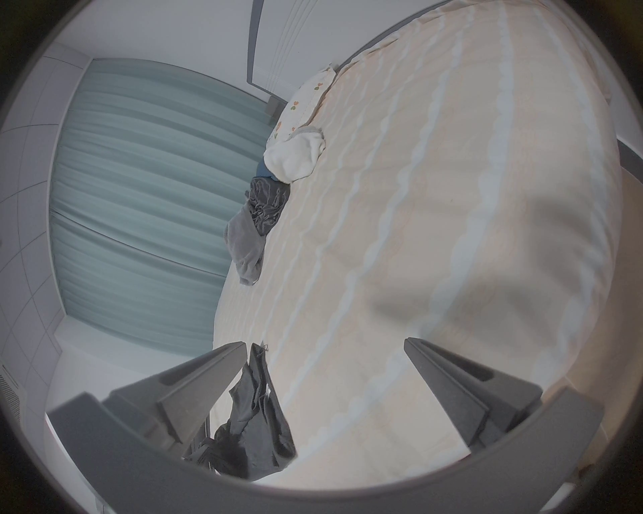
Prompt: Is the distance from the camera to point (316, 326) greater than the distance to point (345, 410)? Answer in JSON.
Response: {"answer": true}

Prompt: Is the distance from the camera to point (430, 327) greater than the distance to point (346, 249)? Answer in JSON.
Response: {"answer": false}

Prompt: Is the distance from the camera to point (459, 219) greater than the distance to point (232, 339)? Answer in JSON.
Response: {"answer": false}

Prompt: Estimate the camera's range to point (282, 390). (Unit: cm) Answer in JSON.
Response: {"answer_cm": 21.2}

